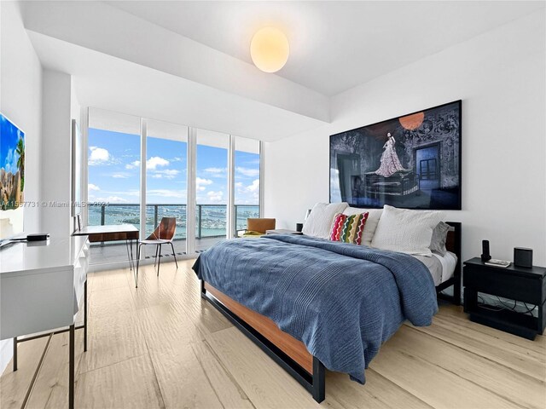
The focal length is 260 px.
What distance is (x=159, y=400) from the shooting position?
1.37m

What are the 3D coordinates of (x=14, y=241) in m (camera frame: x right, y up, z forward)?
(-1.59, -0.23, 1.61)

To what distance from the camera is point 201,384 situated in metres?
1.49

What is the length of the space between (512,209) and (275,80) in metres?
2.99

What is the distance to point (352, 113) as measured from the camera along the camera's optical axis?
3875 mm

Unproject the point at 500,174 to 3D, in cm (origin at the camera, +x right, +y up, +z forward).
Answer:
(217, 29, 251)

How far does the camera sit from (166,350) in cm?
183

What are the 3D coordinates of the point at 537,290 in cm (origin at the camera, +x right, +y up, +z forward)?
(198, -64, 196)

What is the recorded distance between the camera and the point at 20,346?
6.17ft

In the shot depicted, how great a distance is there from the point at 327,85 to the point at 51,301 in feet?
12.8

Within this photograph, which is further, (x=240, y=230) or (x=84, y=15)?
(x=240, y=230)

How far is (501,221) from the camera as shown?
2.50 m

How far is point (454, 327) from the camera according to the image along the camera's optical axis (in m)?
2.21

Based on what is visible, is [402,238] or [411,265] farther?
[402,238]

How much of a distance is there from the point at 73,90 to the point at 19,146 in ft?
4.96

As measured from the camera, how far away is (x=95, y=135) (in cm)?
398

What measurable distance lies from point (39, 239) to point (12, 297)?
860 mm

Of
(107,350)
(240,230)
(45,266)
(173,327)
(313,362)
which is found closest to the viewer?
(45,266)

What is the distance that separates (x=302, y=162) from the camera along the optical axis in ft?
15.6

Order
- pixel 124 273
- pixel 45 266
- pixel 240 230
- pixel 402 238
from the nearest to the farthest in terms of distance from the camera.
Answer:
pixel 45 266 < pixel 402 238 < pixel 124 273 < pixel 240 230

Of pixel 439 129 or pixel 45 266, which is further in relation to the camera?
pixel 439 129

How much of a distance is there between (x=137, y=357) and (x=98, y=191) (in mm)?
3070

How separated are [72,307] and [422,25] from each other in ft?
11.4
